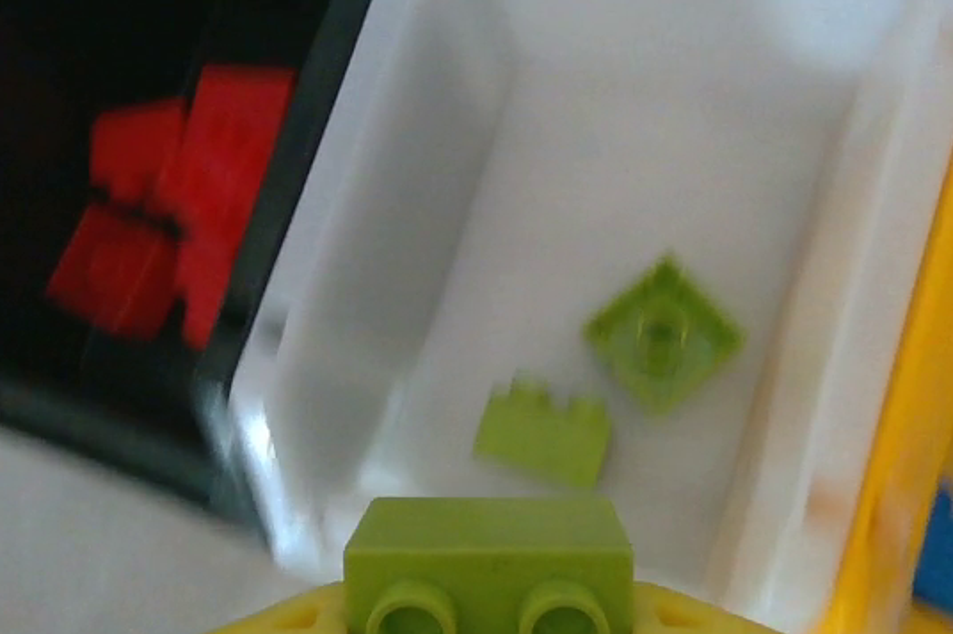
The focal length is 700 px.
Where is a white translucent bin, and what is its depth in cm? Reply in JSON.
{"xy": [568, 109], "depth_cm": 22.1}
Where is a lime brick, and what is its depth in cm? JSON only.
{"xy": [489, 606], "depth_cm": 7.7}
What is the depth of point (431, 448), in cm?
21.3
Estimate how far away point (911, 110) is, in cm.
12.7
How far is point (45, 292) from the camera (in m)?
0.225
